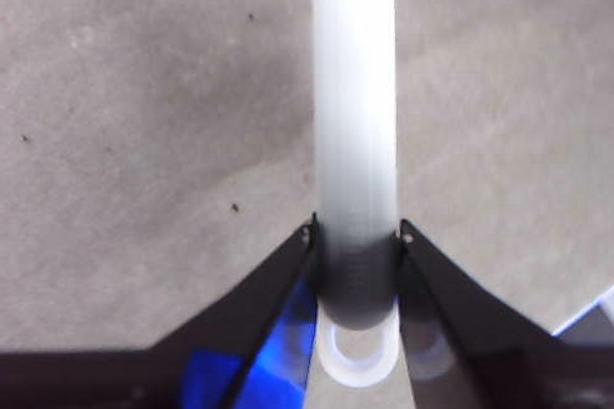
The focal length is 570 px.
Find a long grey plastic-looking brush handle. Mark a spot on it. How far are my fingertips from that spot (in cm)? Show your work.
Where the fingertips would meet: pixel (357, 239), depth ≈ 13.3 cm
Long grey plastic-looking brush handle: pixel (350, 49), depth ≈ 11.3 cm
Forward = object depth - fingertip depth = 11.3 - 13.3 = -2.0 cm
Right of the fingertips ≈ -0.1 cm
Down from the fingertips ≈ -4.2 cm
Straight-line distance = sqrt(forward^2 + right^2 + down^2) = sqrt((-2.0)^2 + (-0.1)^2 + (-4.2)^2) = 4.7 cm
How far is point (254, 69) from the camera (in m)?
0.344
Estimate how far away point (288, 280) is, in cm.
10.0
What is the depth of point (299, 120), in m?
0.336
